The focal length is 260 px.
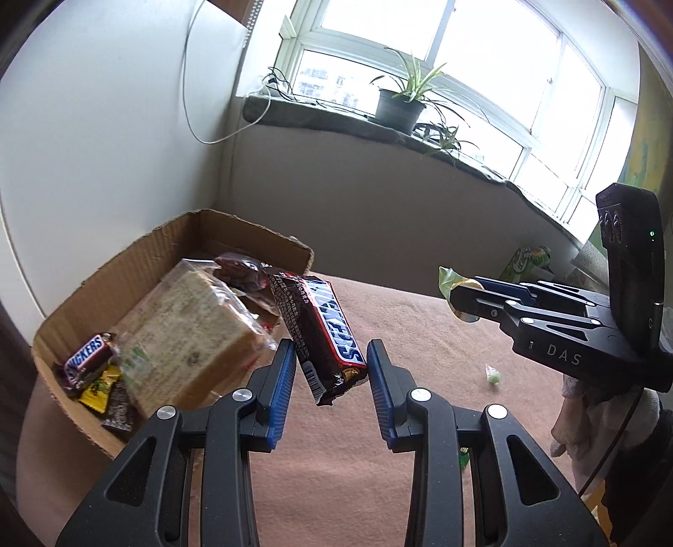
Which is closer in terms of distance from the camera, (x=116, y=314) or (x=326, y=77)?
(x=116, y=314)

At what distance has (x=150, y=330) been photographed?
146 millimetres

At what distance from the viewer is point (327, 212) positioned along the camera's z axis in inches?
29.04

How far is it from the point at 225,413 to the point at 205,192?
65.6cm

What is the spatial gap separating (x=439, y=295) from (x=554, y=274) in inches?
24.18

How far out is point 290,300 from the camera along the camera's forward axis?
122 millimetres

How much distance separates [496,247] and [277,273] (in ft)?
3.174

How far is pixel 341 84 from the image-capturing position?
1.107 m

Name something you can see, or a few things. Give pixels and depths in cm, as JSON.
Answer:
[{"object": "cardboard box", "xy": [253, 236], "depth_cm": 28.6}]

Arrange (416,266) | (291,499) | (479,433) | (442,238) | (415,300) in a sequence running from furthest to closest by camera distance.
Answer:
(416,266) → (442,238) → (415,300) → (291,499) → (479,433)

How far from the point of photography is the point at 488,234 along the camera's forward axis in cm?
79.9

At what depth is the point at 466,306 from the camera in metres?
0.163

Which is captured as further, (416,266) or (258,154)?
(416,266)

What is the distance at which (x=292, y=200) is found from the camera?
0.712 m

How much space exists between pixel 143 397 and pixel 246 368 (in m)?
0.082

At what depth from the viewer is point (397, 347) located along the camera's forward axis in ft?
0.941

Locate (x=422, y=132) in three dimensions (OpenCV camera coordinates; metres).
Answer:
(0.441, -0.712, 1.050)

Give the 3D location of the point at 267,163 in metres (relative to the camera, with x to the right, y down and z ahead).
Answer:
(-0.176, -0.317, 0.641)
